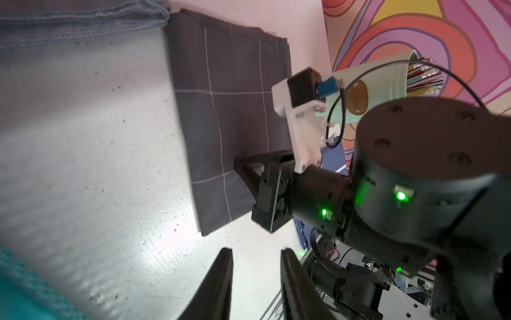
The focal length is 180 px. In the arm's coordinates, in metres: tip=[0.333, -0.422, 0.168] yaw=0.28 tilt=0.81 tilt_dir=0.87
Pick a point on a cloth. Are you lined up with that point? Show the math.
Cloth: at (229, 61)
Spot straight below the gripper: (170, 199)
Error right in the picture ≈ 0.078 m
Error up in the picture ≈ 0.165 m
Picture right, in the arm's axes = (cos(yaw), sin(yaw)) = (cos(0.28), sin(0.28)) = (0.961, 0.276)
Picture up, in the arm's axes = (-sin(yaw), cos(yaw)) = (-0.276, 0.961)
Move = error right × picture right + error up × picture up = 0.078 × (0.961, 0.276) + 0.165 × (-0.276, 0.961) = (0.029, 0.180) m
Target = tip + move = (0.333, -0.422) + (0.029, 0.180) = (0.362, -0.242) m
Length of the move = √(0.029² + 0.180²) = 0.182 m
Lined up (within 0.02 m)? 0.182 ≥ 0.02, so no
